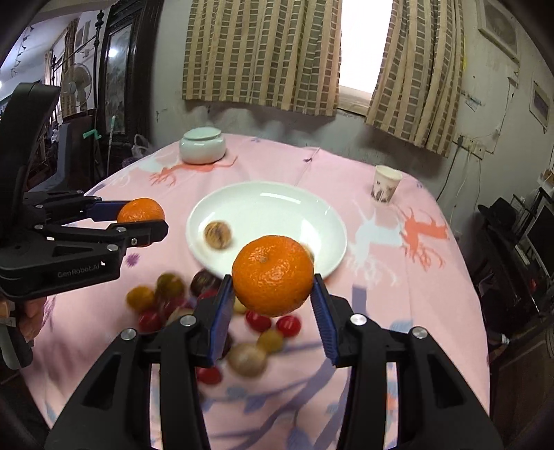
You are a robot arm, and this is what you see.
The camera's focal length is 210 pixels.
[request] Report the depth value at the surface at (373,172). In inches, please.
[reply] 24.2 inches
[request] Report the depth value at the surface at (429,194). In inches, please.
[reply] 21.8 inches
[request] Report the depth value at the plate located at (266,211). In inches, please.
[reply] 15.8 inches
[request] Report the depth value at the surface at (380,307). In inches, please.
[reply] 10.3 inches
